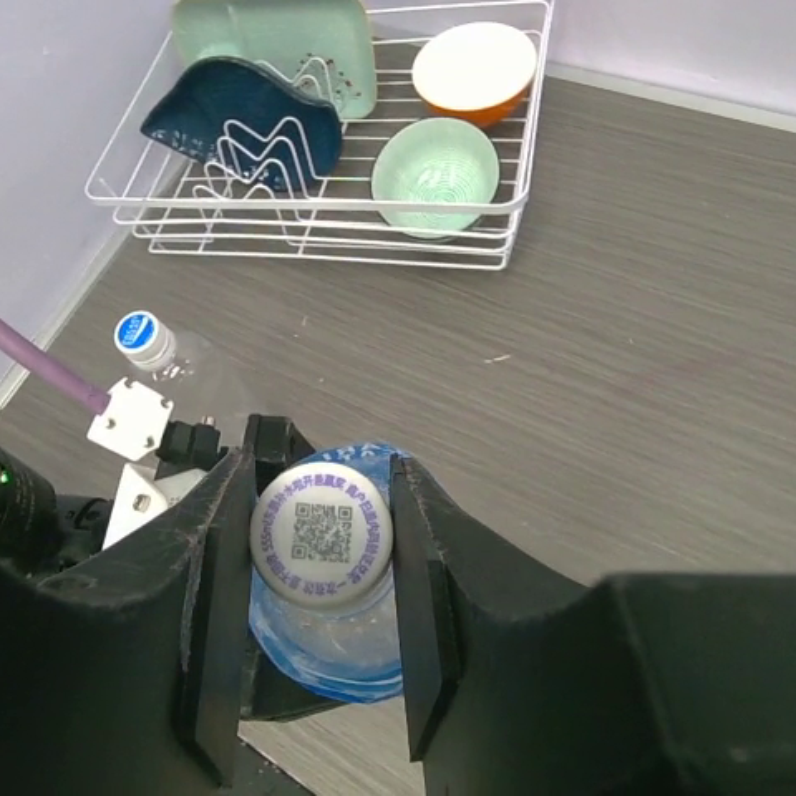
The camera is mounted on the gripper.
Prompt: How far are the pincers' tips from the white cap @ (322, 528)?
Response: About 0.7in

